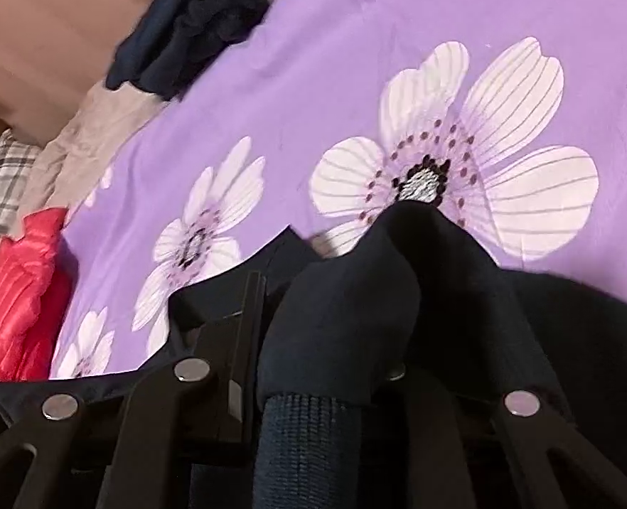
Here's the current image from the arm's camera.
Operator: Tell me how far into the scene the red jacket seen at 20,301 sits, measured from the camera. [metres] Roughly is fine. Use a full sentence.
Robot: The red jacket seen at 20,301 sits 0.73 metres from the camera.
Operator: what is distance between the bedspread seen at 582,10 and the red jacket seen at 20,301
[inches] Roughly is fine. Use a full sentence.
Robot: The real-world distance between the bedspread seen at 582,10 and the red jacket seen at 20,301 is approximately 38 inches.
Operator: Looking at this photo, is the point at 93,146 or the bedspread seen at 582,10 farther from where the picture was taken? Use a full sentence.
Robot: Comparing the point at 93,146 with the bedspread seen at 582,10, the object at greater depth is the point at 93,146.
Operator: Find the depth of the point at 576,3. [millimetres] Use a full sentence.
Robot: From the viewpoint of this photo, the point at 576,3 is 223 millimetres away.
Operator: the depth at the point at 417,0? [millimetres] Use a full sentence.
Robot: The estimated depth of the point at 417,0 from the camera is 365 millimetres.
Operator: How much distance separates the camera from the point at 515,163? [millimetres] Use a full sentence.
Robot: Along the camera's viewing axis, the point at 515,163 is 228 millimetres out.
